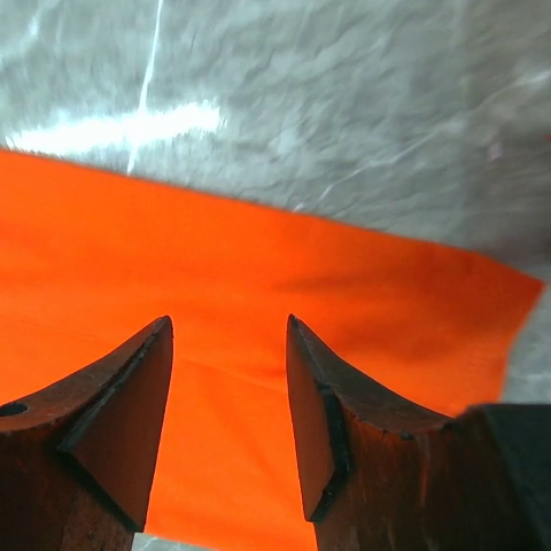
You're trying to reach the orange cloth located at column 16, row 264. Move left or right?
left
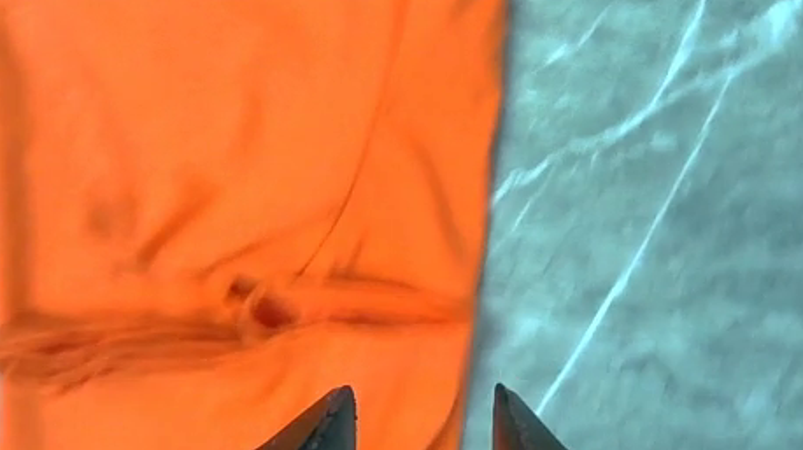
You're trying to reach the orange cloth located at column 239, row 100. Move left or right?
left
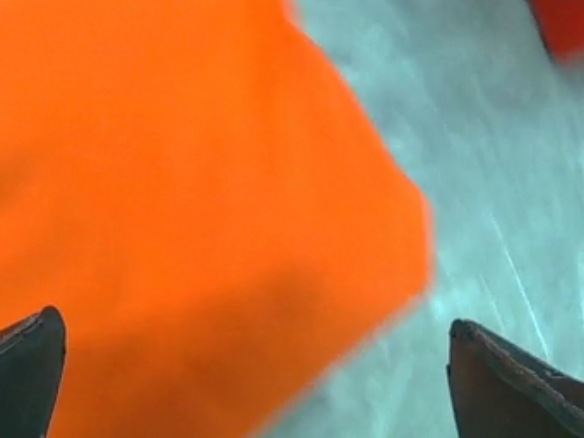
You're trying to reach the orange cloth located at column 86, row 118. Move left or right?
left
